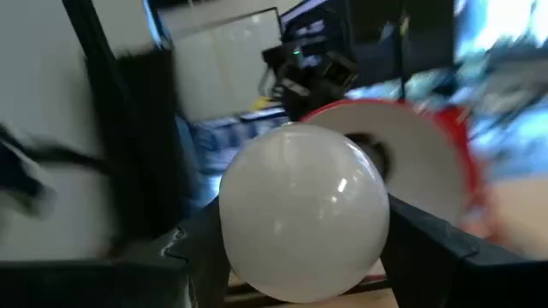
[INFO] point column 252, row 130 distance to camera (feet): 10.3
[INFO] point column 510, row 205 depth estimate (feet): 2.6
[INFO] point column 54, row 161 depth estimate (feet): 8.1
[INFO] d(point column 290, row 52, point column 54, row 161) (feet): 9.5
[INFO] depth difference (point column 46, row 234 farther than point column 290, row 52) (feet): 6.4
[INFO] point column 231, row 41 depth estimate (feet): 8.8
